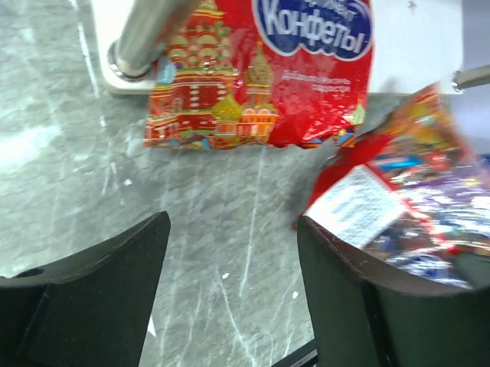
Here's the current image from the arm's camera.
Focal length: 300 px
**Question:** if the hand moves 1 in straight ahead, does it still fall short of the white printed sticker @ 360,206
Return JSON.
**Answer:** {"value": true}

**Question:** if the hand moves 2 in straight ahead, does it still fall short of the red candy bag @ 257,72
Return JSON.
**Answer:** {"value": true}

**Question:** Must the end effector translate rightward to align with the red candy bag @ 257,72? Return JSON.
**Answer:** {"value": true}

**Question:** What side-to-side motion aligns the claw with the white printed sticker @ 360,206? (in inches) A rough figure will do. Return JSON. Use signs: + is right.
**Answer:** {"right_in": 5}

